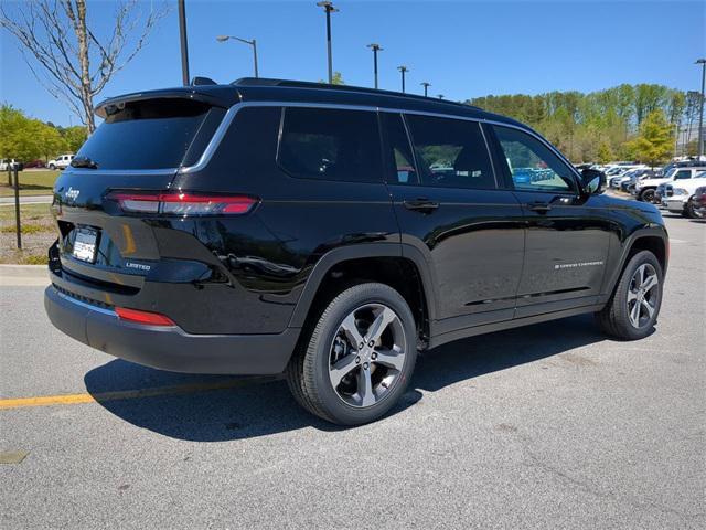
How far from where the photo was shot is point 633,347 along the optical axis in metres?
5.48

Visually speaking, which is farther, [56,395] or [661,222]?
[661,222]

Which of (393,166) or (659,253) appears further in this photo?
(659,253)

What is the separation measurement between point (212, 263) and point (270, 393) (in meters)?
1.52

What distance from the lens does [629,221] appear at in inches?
211

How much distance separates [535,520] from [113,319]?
223 cm

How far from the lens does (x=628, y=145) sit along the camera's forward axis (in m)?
70.2

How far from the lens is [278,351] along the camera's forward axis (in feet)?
10.6

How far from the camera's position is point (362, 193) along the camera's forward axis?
11.5 ft

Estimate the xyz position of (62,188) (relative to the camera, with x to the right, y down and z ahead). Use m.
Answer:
(-1.75, -0.46, 3.71)

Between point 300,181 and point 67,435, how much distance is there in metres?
1.94

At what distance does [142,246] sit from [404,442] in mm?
1756

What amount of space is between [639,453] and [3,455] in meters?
3.39

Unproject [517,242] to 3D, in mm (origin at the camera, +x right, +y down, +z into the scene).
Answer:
(1165, -160, 4348)

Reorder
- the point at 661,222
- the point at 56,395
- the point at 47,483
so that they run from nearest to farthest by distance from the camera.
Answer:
1. the point at 47,483
2. the point at 56,395
3. the point at 661,222

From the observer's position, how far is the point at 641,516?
9.00ft

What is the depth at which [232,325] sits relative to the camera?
3086mm

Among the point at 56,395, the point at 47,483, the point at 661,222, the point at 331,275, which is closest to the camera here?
the point at 47,483

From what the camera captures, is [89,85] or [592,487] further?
[89,85]

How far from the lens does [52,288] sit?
3869 millimetres

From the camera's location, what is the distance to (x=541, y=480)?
119 inches

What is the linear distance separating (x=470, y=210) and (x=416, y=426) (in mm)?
1426

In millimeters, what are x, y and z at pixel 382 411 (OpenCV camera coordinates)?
(176, 881, 3709)
